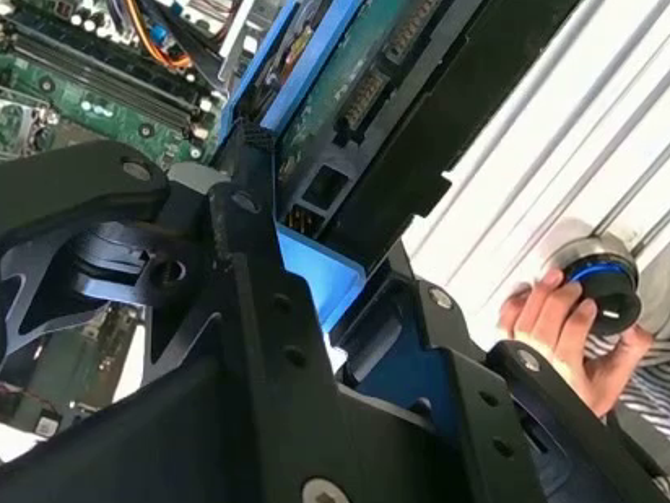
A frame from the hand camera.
### Depth of point (x=39, y=220) from the viewer? [millimetres] Reply in plain English.
About 86 mm.

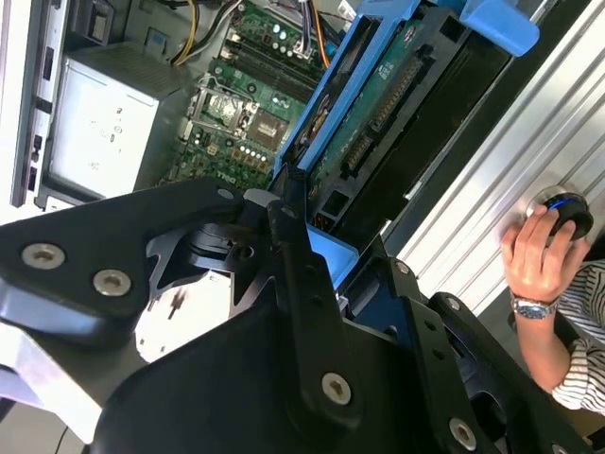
### Depth of point (x=456, y=427) from the viewer? [millimetres] Reply in plain English.
About 71 mm.

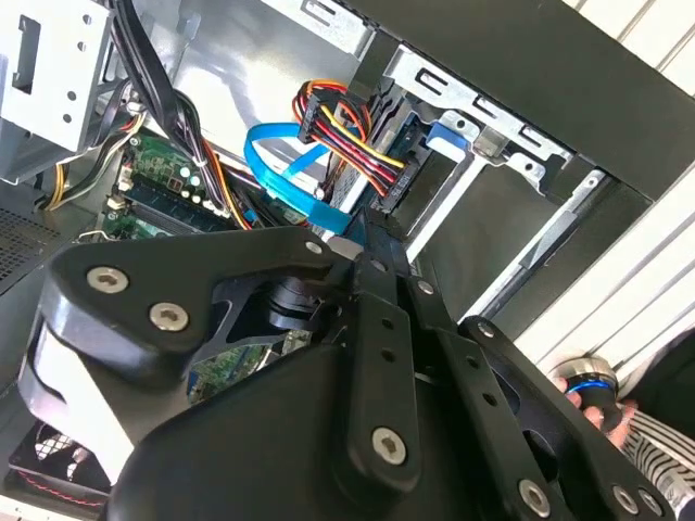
### Depth of point (x=213, y=90) from the viewer? [millimetres] Reply in plain English.
About 323 mm.

